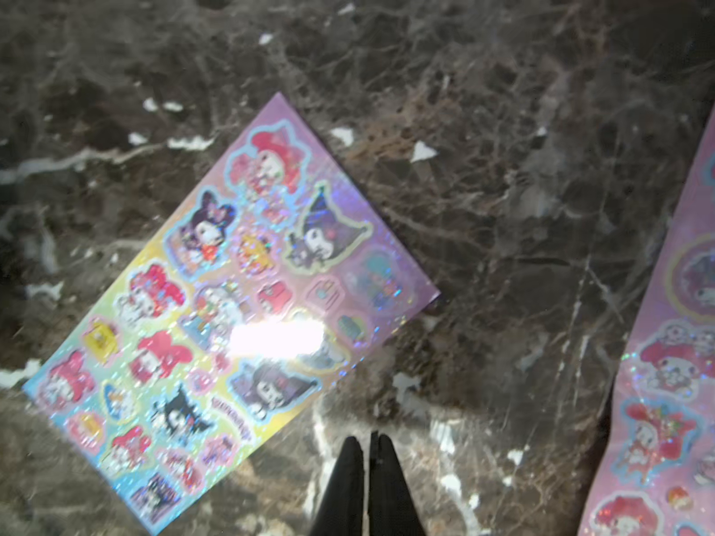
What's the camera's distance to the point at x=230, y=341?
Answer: 12.3 cm
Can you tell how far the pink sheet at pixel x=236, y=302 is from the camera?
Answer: 12.1 cm
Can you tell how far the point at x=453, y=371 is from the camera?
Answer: 11.3 cm
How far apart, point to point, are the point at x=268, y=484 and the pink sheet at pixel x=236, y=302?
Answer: 7.6 cm
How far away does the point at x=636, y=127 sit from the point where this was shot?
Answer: 9.5 cm
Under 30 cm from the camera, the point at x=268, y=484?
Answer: Yes
